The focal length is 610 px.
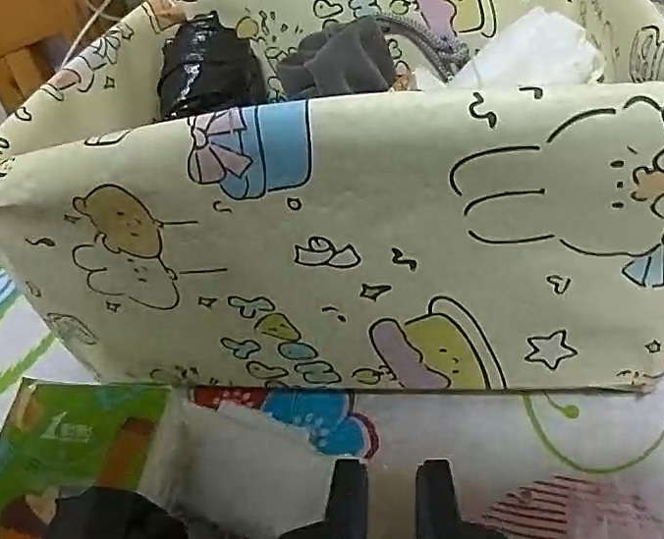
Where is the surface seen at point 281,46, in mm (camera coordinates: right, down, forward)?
(-24, -100, 258)

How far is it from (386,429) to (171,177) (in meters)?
0.10

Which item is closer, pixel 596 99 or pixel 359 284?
pixel 596 99

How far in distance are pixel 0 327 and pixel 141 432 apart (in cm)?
17.3

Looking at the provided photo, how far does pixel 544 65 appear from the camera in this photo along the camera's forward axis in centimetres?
18.2

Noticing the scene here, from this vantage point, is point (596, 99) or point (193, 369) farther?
point (193, 369)

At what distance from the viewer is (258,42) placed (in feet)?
0.86

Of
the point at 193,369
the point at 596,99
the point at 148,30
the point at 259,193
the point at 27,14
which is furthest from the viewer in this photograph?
the point at 27,14

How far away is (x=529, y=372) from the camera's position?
157mm

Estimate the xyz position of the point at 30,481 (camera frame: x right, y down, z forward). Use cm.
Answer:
(-7.6, 5.0, 13.0)

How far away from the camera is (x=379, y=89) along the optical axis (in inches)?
8.79

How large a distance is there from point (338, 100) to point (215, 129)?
0.086 ft

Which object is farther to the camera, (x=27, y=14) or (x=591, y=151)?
(x=27, y=14)

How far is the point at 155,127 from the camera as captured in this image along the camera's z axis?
0.13 metres

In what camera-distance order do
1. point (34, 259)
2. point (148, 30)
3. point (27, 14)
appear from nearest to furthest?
point (34, 259) → point (148, 30) → point (27, 14)

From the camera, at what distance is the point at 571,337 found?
0.14 meters

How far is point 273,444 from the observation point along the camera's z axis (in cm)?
14.9

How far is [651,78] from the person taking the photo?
12.1 centimetres

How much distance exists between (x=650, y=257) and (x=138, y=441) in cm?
12.6

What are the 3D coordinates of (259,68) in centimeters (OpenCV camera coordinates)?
(-3.4, -9.2, 26.4)

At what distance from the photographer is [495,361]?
0.515ft

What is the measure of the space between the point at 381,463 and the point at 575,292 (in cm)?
7.3

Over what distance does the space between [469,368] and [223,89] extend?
0.15 m
